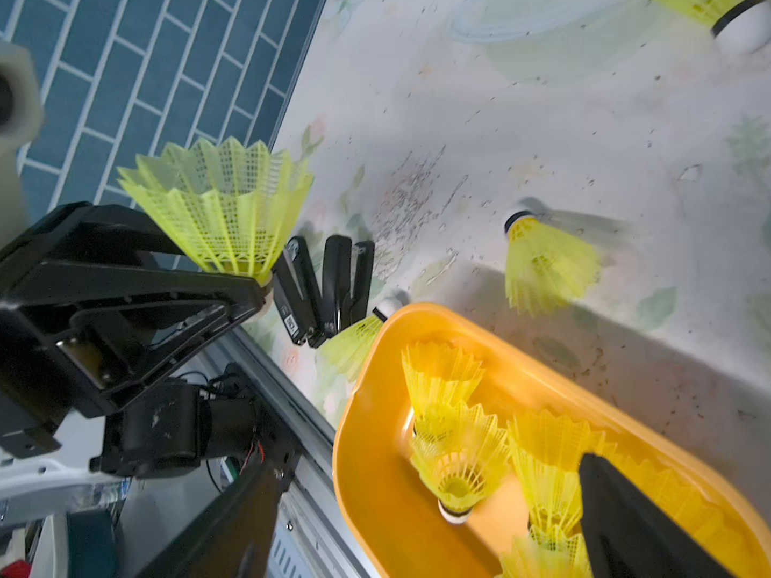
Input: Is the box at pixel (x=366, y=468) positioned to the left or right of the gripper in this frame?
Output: left
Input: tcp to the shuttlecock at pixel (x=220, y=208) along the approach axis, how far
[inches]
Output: roughly 3 inches
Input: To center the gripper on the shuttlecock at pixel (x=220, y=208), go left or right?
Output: left
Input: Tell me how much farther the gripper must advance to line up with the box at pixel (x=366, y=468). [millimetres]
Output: roughly 132 millimetres
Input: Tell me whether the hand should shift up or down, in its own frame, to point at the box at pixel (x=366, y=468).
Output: down
